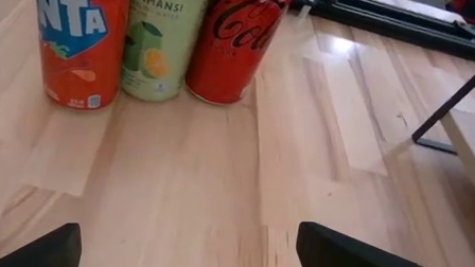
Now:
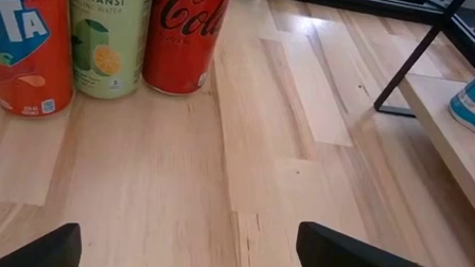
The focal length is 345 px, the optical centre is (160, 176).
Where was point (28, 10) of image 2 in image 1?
[92, 7]
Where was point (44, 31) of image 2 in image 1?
[103, 29]
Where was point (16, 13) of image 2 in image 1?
[81, 9]
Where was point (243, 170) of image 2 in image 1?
[276, 185]
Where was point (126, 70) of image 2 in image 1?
[173, 75]
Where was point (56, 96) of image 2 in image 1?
[103, 93]
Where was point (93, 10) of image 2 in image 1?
[151, 13]
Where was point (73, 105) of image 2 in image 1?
[116, 103]
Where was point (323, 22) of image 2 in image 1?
[366, 48]
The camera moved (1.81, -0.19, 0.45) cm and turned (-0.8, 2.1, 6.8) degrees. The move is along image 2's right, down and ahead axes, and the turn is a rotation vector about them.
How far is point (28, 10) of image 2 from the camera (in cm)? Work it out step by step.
Match in image 1: (92, 7)
Lens distortion: small
Corrected for the turn = (92, 7) rotated by (0.8, -2.1, -6.8) degrees = (58, 10)
Parallax in x = 58 - 28 = 30 px
Pixels from centre = 58 - 160 = -102 px
Depth = (focal length * move right - pixels from centre * move ahead) / parallax = (345 * 1.81 - (-102) * 0.45) / 30 = (624.45 - (-45.9)) / 30 = 670.35 / 30 = 22.3 cm
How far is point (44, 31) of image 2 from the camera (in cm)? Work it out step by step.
Match in image 1: (103, 29)
Lens distortion: small
Corrected for the turn = (103, 29) rotated by (0.8, -2.1, -6.8) degrees = (72, 31)
Parallax in x = 72 - 44 = 28 px
Pixels from centre = 72 - 160 = -88 px
Depth = (focal length * move right - pixels from centre * move ahead) / parallax = (345 * 1.81 - (-88) * 0.45) / 28 = (624.45 - (-39.6)) / 28 = 664.05 / 28 = 23.7 cm
